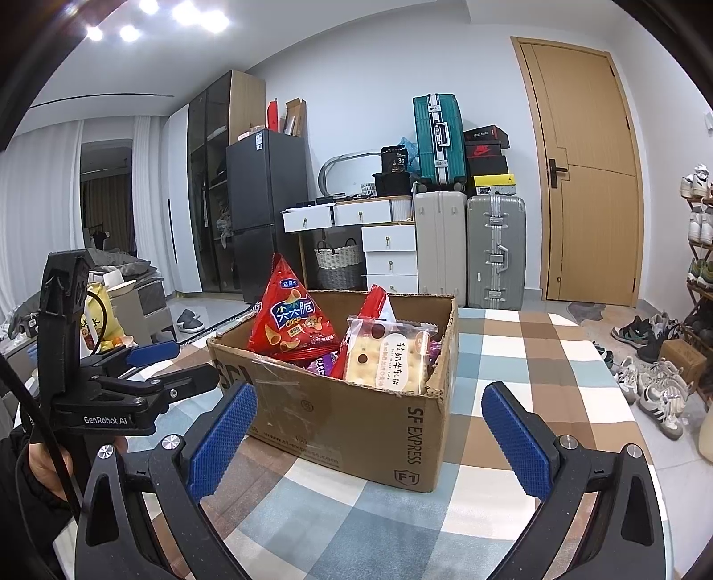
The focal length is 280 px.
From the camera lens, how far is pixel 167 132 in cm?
215.3

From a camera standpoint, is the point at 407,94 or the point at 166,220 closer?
the point at 407,94

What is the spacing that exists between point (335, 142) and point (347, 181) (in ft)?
1.35

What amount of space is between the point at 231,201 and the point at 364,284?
1.40 m

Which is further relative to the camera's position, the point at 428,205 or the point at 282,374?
the point at 428,205

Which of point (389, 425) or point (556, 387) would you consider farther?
point (556, 387)

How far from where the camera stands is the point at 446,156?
1376 millimetres

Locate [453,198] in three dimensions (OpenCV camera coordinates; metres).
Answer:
(0.471, -0.626, 1.410)

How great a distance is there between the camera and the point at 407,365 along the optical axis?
0.608ft

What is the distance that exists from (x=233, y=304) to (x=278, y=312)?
8.135ft

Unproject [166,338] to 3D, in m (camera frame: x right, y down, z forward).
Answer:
(-1.430, 0.205, 1.534)

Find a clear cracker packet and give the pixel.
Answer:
(389, 361)

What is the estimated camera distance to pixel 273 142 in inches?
69.03

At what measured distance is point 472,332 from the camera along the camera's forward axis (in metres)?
0.42

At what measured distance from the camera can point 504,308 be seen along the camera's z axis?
1.47 meters

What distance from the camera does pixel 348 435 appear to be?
0.17 metres

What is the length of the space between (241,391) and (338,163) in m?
2.30

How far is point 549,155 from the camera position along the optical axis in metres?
1.42
